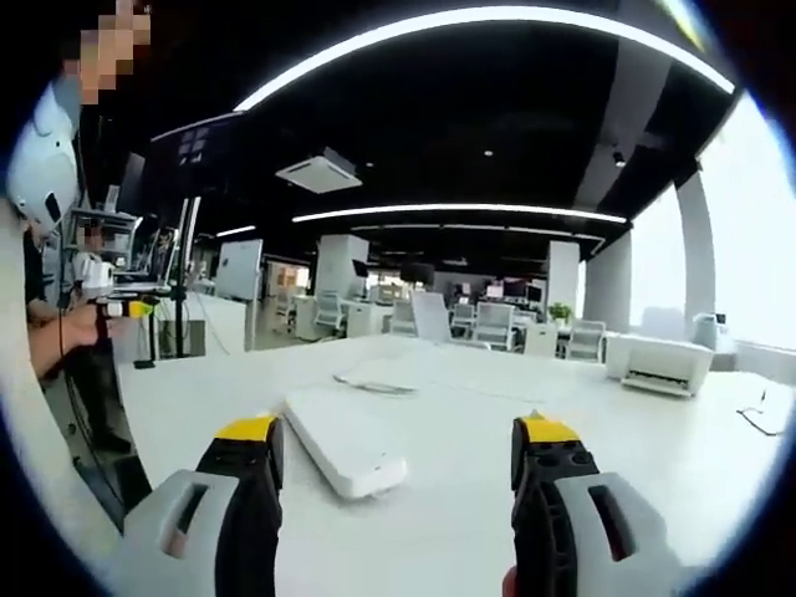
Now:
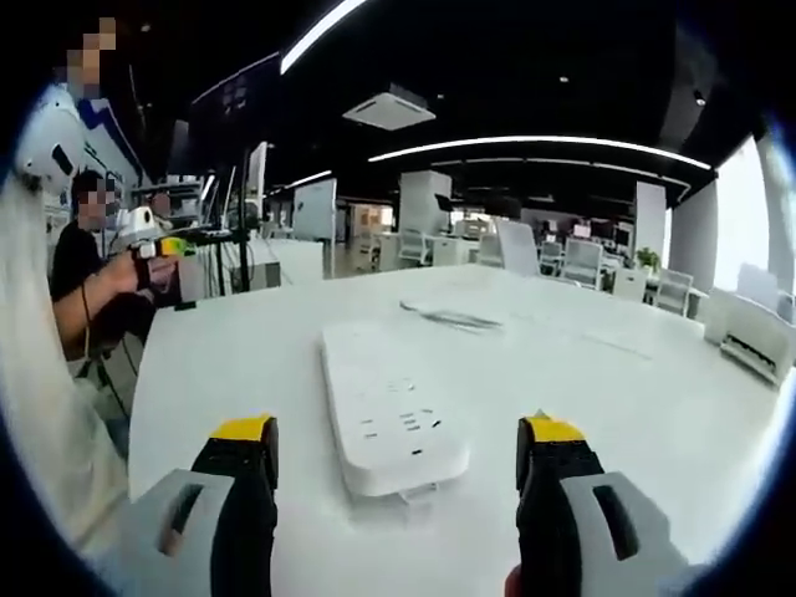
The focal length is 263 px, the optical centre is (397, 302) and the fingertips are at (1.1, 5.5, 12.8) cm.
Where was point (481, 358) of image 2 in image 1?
[405, 417]
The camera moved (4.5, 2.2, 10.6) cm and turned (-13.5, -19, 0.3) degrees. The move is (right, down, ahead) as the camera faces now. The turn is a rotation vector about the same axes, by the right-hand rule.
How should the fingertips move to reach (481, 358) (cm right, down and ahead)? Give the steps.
Same point in image 1: (405, 417)
Lens distortion: too large to triangulate
Depth ≈ 30.1 cm
Right of the camera ≈ 10.3 cm
Down from the camera ≈ 6.9 cm
Offset = (right, down, depth) − fingertips = (10.3, 6.9, 30.1) − (1.1, 5.5, 12.8) = (9.2, 1.4, 17.3) cm
Is that point where the fingertips would close? no
